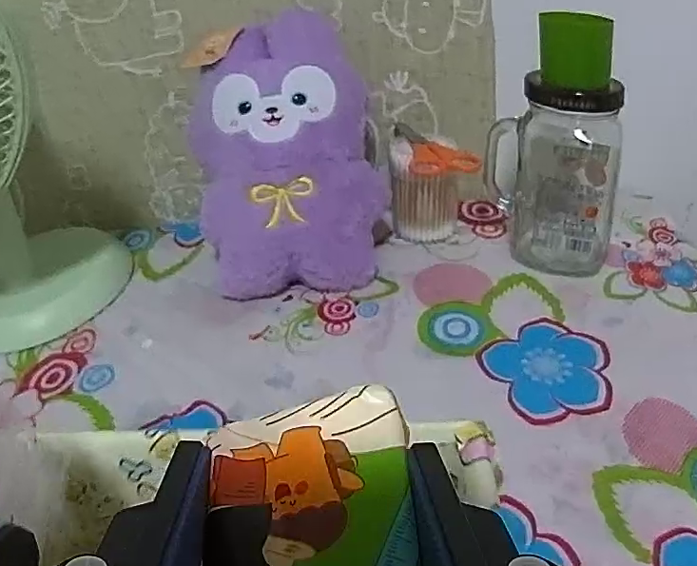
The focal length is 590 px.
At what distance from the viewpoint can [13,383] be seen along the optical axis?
36.3 cm

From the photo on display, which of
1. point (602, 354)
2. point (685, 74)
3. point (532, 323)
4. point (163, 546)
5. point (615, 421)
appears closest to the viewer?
point (163, 546)

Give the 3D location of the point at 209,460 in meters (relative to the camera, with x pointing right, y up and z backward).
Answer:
(-0.027, -0.035, -0.110)

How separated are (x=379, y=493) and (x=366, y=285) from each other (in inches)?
12.84

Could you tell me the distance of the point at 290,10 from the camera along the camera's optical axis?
44.1 cm

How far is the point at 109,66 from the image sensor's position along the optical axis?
1.526 ft

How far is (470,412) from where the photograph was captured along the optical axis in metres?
0.315

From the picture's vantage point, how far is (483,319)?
385 mm

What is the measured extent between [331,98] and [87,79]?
236 millimetres

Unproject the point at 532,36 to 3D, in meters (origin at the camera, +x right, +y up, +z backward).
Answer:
(0.161, 0.214, -0.461)

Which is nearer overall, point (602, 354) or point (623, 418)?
point (623, 418)

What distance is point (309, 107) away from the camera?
0.404 m

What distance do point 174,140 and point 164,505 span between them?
0.468 meters

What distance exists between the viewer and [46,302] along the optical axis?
41.3 centimetres

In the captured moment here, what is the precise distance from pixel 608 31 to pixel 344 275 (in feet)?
0.819

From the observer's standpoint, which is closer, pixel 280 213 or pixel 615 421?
pixel 615 421

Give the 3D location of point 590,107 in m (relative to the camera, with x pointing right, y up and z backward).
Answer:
(0.159, 0.115, -0.349)

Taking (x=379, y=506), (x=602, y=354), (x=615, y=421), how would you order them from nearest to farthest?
1. (x=379, y=506)
2. (x=615, y=421)
3. (x=602, y=354)

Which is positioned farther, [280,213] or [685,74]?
[685,74]

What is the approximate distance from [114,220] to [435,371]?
0.367m

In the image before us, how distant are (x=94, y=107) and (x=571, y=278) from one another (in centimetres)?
43.2

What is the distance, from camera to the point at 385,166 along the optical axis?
0.464 meters

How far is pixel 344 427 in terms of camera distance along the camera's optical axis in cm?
11.6
